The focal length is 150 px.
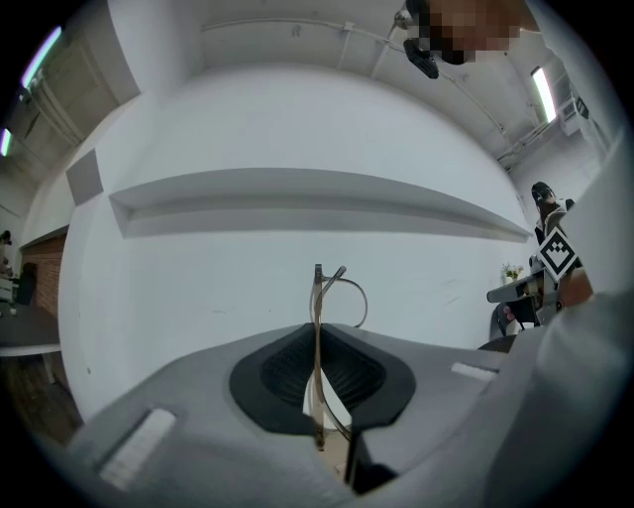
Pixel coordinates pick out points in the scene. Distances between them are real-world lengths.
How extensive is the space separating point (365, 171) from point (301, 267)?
0.422 meters

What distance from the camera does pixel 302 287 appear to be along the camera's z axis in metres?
0.519

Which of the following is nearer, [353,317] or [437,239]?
[353,317]

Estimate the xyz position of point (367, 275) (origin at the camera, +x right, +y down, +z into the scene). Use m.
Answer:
(0.197, 0.095, 0.573)

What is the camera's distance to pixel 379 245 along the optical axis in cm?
62.0

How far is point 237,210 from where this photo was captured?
1.795ft

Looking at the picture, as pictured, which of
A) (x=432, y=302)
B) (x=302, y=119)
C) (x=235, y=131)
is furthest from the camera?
(x=432, y=302)

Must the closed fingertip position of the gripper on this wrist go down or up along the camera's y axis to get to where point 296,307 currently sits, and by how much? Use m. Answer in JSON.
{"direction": "down", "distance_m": 0.139}

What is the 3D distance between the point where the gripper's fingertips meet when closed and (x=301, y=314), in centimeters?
42.1

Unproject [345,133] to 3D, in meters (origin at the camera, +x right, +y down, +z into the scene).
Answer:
(0.119, -0.508, 0.539)

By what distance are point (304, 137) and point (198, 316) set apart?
0.766m

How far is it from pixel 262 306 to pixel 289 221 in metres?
0.329

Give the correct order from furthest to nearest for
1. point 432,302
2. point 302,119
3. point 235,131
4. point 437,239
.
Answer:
1. point 437,239
2. point 432,302
3. point 302,119
4. point 235,131

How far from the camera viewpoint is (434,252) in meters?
0.676

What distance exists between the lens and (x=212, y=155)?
1.335 feet

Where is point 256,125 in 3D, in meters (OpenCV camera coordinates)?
(-0.249, -0.510, 0.473)

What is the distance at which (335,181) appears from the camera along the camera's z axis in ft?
1.722

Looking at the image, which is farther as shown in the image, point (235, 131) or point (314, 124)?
point (314, 124)

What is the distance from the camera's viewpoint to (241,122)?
0.468 m

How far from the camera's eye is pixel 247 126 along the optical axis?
1.526 ft

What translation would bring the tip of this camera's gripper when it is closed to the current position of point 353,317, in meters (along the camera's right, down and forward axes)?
(0.124, 0.190, 0.410)

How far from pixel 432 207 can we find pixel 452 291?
48.5 centimetres

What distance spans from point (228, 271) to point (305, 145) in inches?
21.06

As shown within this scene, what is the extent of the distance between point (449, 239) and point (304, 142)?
0.940 m

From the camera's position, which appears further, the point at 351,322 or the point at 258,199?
the point at 258,199

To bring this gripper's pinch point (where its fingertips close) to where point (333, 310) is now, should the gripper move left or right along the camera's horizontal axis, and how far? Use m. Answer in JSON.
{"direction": "right", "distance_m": 0.049}

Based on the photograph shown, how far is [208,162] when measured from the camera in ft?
1.306
